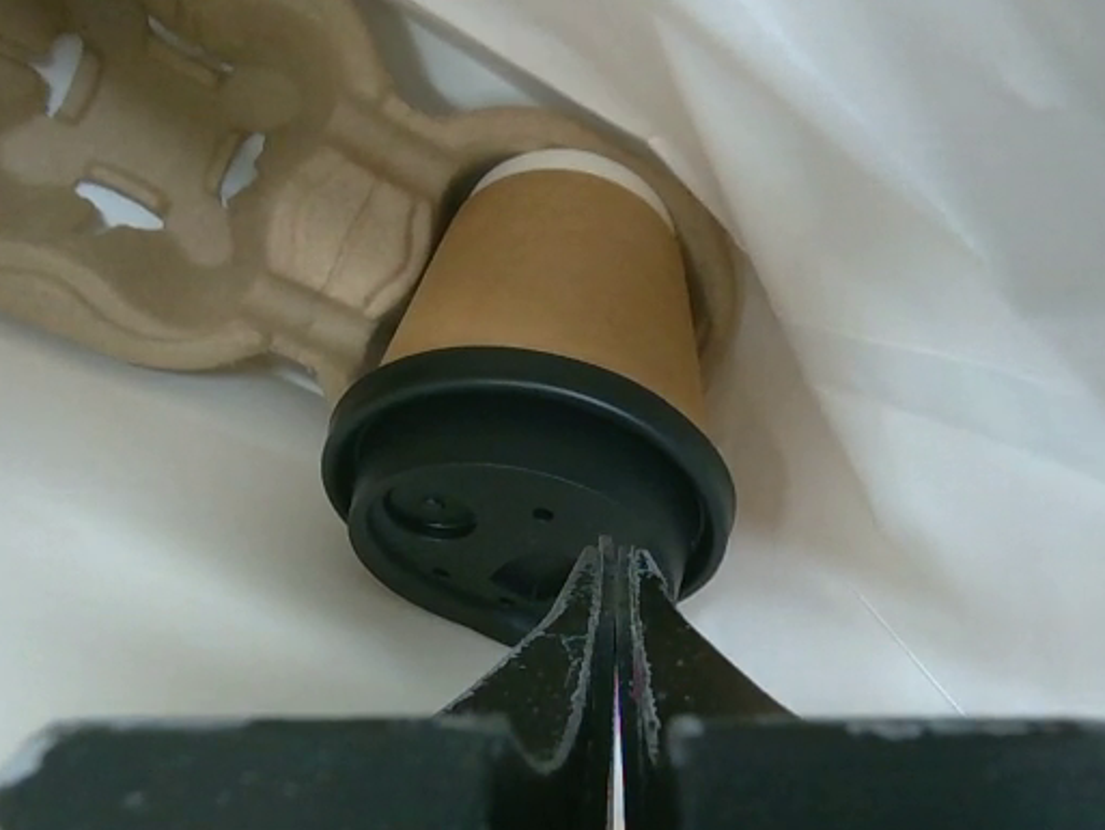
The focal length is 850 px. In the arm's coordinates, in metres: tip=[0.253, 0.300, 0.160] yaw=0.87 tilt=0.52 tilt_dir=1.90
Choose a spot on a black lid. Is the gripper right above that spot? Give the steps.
Black lid: pixel (481, 464)
Spot straight below the gripper: (491, 349)
Gap right in the picture ≈ -0.019 m
Gap up in the picture ≈ 0.015 m, ignoring height (the point only appears below the landing spot because of the viewpoint)
Picture right, in the arm's axes = (cos(yaw), sin(yaw)) = (cos(0.87), sin(0.87)) = (0.645, 0.764)
Picture up, in the arm's axes = (-sin(yaw), cos(yaw)) = (-0.764, 0.645)
Move = gap right · picture right + gap up · picture up = -0.019 · (0.645, 0.764) + 0.015 · (-0.764, 0.645) = (-0.024, -0.005) m
Goal = tip + move = (0.253, 0.300) + (-0.024, -0.005) = (0.229, 0.295) m
Length of the move = √((-0.024)² + (-0.005)²) = 0.025 m
Lined up (within 0.02 m)? 0.025 ≥ 0.02, so no
